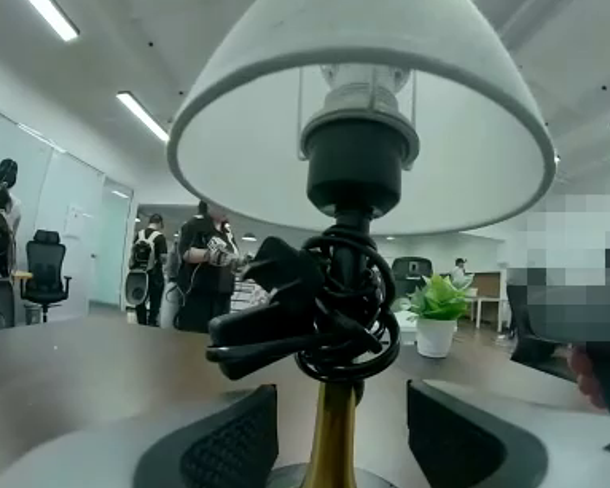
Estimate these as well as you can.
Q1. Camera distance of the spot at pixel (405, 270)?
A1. Maybe 158 cm.

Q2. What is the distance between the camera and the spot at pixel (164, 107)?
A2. 373 cm or so.

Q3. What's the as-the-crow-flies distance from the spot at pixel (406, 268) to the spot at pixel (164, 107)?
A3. Somewhere around 459 cm.

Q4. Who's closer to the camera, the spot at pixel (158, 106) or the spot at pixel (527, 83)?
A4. The nearer one is the spot at pixel (527, 83).

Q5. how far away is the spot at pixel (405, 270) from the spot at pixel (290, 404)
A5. The distance is about 146 cm.

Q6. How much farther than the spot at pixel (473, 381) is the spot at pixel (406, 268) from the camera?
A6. Something like 123 cm.

